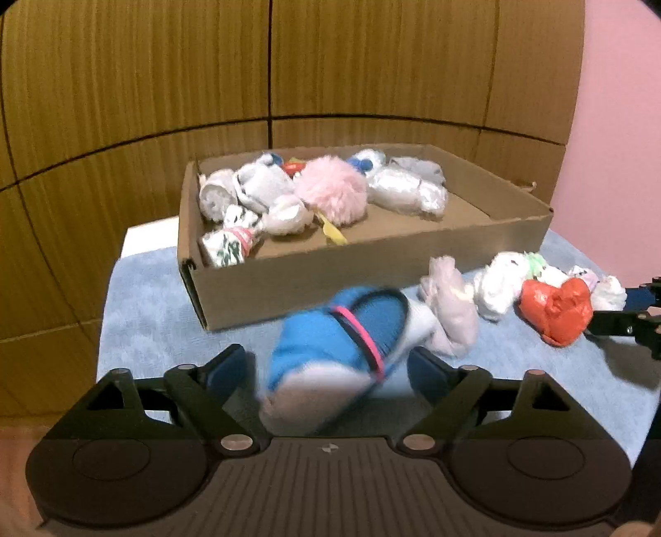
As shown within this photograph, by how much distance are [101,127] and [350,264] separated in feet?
0.933

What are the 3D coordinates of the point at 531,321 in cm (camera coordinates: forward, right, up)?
(17.5, 13.3, -2.8)

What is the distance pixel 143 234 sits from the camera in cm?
25.9

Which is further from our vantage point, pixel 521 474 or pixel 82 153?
pixel 82 153

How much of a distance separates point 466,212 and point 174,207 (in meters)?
0.324

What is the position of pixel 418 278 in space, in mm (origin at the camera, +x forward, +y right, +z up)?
(196, 56, 1)

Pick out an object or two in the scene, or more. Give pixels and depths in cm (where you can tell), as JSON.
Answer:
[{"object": "pink fluffy ball", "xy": [331, 190], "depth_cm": 23.4}, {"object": "cardboard box", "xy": [331, 269], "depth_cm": 16.4}, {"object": "pink band", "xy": [359, 332]}]

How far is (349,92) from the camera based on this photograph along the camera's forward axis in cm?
30.9

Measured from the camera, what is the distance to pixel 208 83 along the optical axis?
243 mm

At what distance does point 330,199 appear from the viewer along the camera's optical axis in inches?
9.22

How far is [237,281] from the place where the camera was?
0.480ft

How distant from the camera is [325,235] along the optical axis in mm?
226

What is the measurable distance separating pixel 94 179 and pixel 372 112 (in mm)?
332

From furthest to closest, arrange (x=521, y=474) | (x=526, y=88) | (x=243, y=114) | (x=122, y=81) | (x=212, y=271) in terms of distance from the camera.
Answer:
1. (x=526, y=88)
2. (x=243, y=114)
3. (x=122, y=81)
4. (x=212, y=271)
5. (x=521, y=474)

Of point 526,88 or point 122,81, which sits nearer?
point 122,81

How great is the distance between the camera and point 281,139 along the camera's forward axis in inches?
12.43

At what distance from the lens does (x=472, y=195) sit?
314 mm

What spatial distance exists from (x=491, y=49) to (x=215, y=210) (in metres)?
0.457
